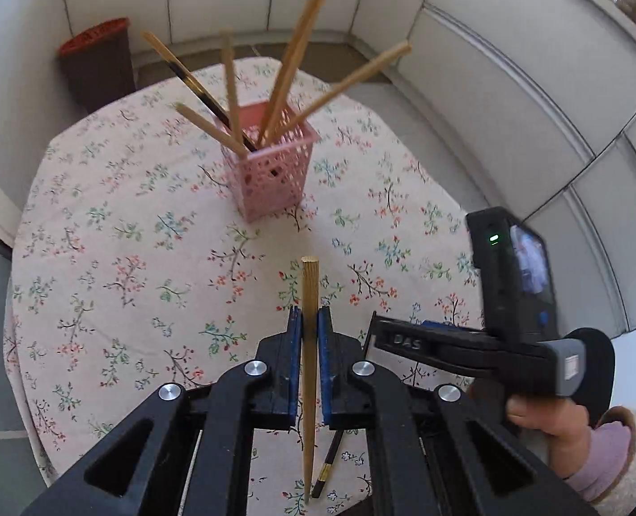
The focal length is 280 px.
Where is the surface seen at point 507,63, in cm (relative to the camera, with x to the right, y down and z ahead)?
(52.9, -52.6, 47.3)

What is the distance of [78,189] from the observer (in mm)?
268

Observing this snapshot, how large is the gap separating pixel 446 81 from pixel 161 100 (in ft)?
2.80

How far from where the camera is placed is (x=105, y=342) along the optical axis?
0.693 ft

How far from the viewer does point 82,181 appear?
0.27 m

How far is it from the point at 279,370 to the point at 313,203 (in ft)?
0.84

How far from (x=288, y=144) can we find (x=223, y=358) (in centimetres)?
20.2

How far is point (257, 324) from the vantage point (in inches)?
10.01

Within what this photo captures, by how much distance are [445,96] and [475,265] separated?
878 millimetres

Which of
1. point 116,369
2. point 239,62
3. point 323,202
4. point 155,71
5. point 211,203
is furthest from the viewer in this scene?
point 155,71

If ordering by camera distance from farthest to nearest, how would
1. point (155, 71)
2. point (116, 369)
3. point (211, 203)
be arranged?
point (155, 71) > point (211, 203) > point (116, 369)

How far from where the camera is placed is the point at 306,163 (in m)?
0.26

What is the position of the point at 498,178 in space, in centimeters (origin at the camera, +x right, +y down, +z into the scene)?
(55.5, -23.8, 69.0)

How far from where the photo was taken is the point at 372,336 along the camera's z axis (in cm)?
26.8

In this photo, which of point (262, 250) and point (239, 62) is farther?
point (239, 62)

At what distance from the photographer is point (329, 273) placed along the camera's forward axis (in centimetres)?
28.9

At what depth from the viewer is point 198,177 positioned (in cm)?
30.6

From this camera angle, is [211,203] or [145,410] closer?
[145,410]

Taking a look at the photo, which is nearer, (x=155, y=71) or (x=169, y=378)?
(x=169, y=378)

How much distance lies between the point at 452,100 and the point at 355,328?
2.803 ft

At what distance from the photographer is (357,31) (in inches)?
38.51

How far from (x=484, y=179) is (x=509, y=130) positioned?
20.7cm

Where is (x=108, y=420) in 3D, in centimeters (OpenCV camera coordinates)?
(-20.9, 16.7, 18.0)
